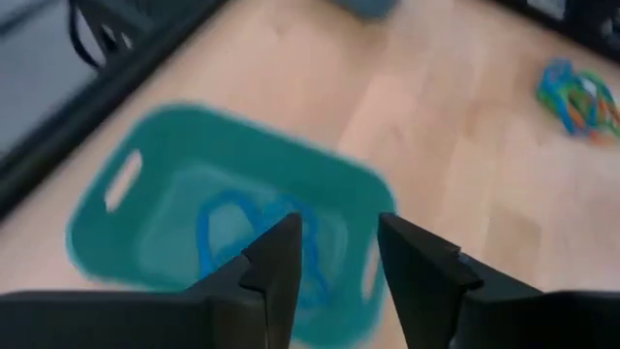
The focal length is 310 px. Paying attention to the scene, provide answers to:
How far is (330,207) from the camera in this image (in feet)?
0.74

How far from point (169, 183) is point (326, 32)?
21.5cm

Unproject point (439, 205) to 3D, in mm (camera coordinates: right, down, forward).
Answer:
(104, 22, 258)

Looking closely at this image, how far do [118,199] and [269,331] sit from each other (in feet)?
0.49

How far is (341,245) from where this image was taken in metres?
0.22

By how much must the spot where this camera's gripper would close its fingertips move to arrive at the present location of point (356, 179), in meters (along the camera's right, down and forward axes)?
(0.017, -0.018, 0.085)

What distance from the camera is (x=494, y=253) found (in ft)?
0.82

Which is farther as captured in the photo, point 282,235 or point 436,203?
point 436,203

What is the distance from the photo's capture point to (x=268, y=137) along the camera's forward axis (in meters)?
0.19

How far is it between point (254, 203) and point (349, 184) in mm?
69

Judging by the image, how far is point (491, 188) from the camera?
27.6 cm

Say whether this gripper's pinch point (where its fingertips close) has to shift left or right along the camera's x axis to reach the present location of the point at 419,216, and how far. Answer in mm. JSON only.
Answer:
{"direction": "right", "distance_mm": 75}

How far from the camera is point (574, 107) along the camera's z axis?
32.8 cm

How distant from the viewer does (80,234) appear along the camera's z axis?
144 millimetres

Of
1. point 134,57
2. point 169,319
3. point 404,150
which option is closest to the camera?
point 169,319

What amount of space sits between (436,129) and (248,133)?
0.610ft

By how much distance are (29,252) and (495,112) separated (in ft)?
1.29

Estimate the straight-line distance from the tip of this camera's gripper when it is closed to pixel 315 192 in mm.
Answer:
110

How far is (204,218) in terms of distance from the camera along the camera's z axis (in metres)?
0.21

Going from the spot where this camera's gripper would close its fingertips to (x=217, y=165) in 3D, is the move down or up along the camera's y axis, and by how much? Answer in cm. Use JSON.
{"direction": "up", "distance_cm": 2.8}

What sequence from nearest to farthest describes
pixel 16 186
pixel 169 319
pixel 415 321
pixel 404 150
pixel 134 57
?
pixel 169 319
pixel 415 321
pixel 16 186
pixel 134 57
pixel 404 150

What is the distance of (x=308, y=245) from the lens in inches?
8.61

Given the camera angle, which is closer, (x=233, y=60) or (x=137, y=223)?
(x=137, y=223)

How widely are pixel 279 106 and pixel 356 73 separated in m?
0.09

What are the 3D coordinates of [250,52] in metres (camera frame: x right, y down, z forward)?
(-0.057, -0.114, 0.285)

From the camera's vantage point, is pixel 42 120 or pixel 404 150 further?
pixel 404 150

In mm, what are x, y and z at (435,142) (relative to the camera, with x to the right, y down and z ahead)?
(112, -32, 285)
